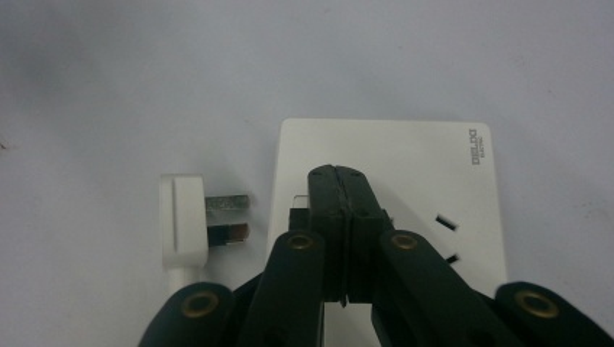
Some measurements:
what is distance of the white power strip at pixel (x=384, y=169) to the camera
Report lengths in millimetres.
Around 121mm.

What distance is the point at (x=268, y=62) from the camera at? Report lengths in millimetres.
Around 169mm.

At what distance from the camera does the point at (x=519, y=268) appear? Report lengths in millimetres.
Around 130mm.

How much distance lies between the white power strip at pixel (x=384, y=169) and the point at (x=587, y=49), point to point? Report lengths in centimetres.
Around 13.0cm.

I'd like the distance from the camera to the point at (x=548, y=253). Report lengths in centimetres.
Around 13.0cm.

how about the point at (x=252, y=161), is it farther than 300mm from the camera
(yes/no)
No.

